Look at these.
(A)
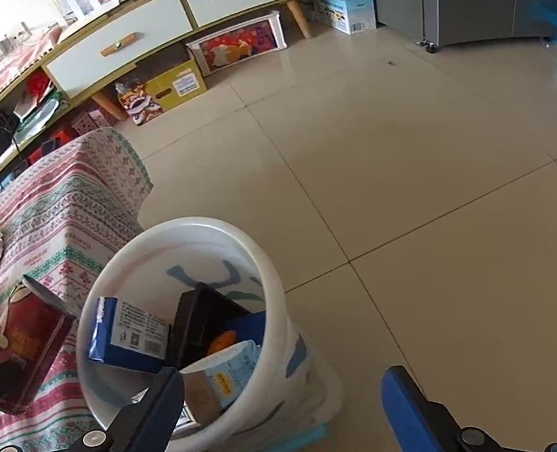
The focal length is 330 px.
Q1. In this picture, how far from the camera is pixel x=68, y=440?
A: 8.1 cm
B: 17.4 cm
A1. B: 17.4 cm

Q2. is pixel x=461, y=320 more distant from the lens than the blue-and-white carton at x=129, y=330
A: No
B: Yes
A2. B: Yes

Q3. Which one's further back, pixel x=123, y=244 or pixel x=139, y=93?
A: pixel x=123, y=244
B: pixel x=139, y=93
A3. B: pixel x=139, y=93

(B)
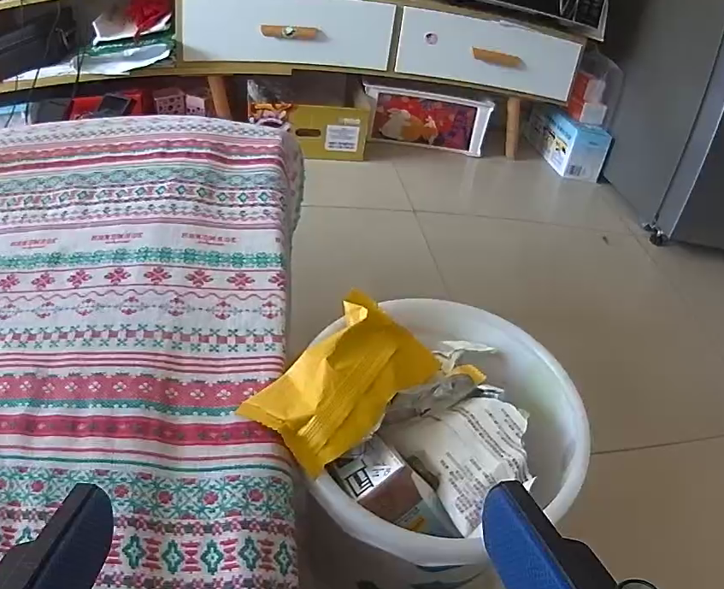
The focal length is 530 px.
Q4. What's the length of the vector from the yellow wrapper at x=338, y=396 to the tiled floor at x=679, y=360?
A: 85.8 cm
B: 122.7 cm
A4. A: 85.8 cm

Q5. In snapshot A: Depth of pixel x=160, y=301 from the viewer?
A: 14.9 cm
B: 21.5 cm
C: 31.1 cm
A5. C: 31.1 cm

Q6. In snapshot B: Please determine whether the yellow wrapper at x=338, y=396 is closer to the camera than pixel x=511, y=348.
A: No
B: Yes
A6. B: Yes

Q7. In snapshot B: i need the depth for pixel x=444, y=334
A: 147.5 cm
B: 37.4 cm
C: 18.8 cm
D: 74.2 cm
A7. B: 37.4 cm

